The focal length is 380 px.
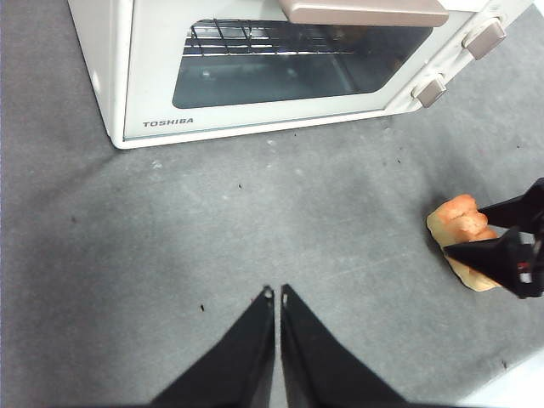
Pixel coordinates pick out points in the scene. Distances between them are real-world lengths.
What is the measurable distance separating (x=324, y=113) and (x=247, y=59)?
0.336ft

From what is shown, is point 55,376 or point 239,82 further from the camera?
point 239,82

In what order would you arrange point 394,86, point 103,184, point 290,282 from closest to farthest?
1. point 103,184
2. point 290,282
3. point 394,86

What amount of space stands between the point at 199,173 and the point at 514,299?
0.388 m

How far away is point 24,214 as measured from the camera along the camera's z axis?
0.968 ft

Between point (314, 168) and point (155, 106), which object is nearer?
point (155, 106)

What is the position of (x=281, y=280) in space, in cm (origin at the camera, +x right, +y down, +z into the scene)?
(0.3, 6.9, 35.1)

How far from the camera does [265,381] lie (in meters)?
0.100

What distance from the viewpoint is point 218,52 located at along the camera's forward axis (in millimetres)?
407

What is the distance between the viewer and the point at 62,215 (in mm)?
305

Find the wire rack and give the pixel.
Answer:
(280, 38)

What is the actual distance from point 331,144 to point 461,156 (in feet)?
0.678

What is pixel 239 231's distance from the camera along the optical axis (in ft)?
1.170

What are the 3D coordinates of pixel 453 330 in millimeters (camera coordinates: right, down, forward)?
(180, 130, 400)

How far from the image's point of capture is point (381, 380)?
69 mm

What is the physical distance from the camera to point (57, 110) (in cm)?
34.2

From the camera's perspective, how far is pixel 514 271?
0.355 metres

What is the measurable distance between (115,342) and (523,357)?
0.413 m
